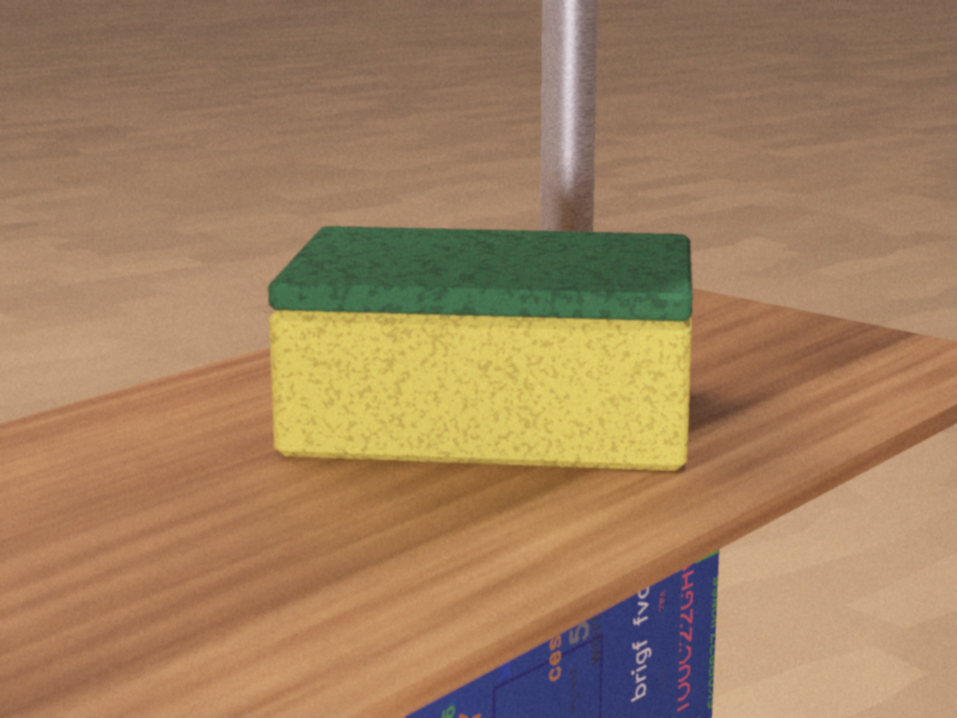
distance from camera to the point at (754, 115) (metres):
2.419
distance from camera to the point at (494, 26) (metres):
3.586
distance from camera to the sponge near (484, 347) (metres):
0.355
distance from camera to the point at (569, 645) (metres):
0.384
